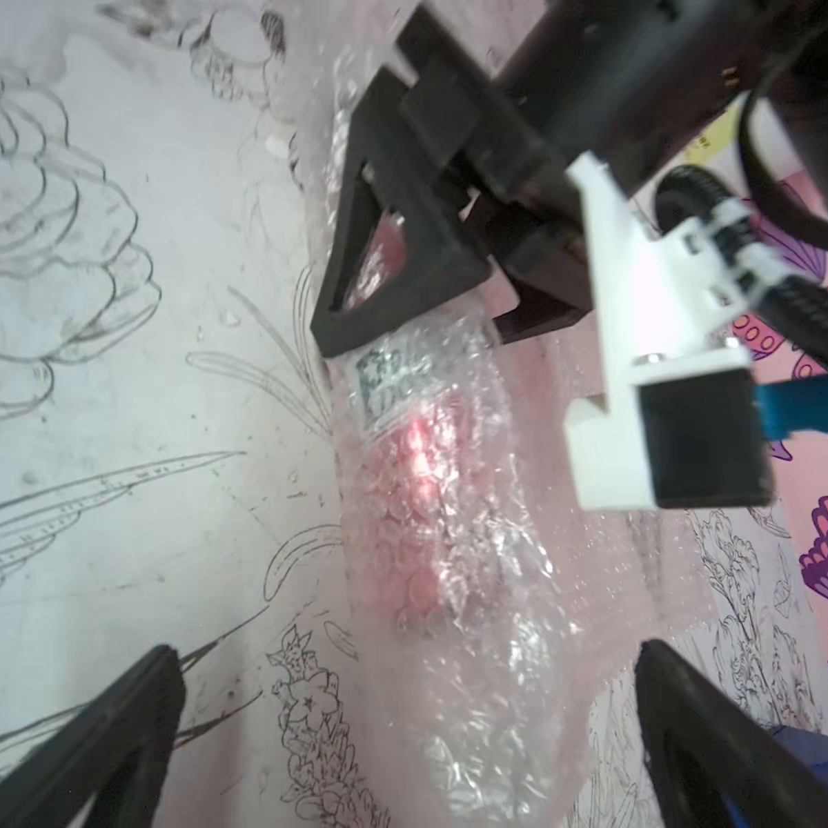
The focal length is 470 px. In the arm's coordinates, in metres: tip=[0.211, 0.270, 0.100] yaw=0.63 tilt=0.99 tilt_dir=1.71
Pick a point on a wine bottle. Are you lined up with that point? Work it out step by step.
Wine bottle: pixel (423, 466)
Spot straight below the gripper: (259, 638)
Gap right in the picture: about 0.033 m
Gap up in the picture: about 0.054 m
Picture right, in the arm's axes = (cos(yaw), sin(yaw)) = (cos(0.63), sin(0.63)) = (0.808, 0.589)
Picture up, in the arm's axes = (-sin(yaw), cos(yaw)) = (-0.589, 0.808)
Move = gap right * picture right + gap up * picture up = 0.033 * (0.808, 0.589) + 0.054 * (-0.589, 0.808) = (-0.005, 0.063) m
Goal = tip + move = (0.211, 0.270) + (-0.005, 0.063) = (0.206, 0.333) m
Length of the move = sqrt((-0.005)^2 + 0.063^2) = 0.063 m
Lined up (within 0.02 m)? 0.063 >= 0.02, so no
